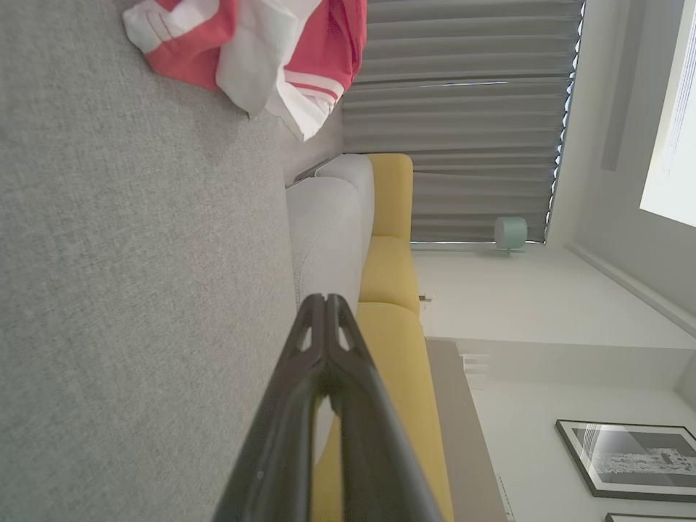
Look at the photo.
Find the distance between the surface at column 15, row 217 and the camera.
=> It's about 0.3 feet away.
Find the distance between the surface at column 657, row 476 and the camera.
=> It's about 4.8 feet away.
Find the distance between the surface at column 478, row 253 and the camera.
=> It's about 11.4 feet away.
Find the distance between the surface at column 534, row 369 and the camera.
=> It's about 6.7 feet away.
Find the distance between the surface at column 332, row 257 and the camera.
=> It's about 2.8 feet away.
